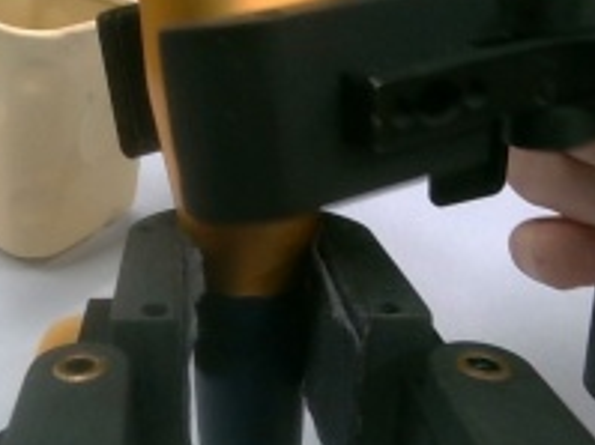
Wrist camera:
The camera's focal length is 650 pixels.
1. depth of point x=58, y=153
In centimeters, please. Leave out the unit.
25.1
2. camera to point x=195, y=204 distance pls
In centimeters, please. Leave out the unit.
7.9
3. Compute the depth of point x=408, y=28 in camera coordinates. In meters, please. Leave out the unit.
0.080
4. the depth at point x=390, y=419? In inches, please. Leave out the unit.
2.9
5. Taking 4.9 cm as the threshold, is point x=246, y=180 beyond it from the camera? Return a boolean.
true
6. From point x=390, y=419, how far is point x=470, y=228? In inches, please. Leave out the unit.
13.4
